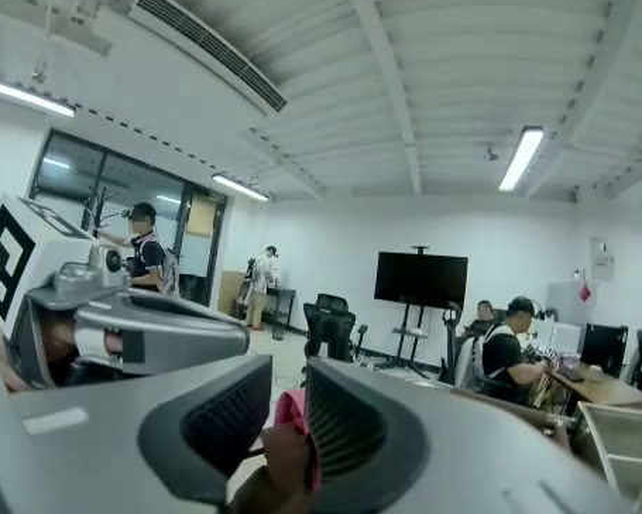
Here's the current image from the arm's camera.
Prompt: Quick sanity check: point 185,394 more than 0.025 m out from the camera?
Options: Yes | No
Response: Yes

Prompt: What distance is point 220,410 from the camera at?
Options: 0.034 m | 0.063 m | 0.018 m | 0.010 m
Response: 0.063 m

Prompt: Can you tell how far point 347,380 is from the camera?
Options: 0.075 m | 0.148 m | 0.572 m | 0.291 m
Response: 0.075 m

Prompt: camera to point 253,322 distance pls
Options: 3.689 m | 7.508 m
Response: 3.689 m

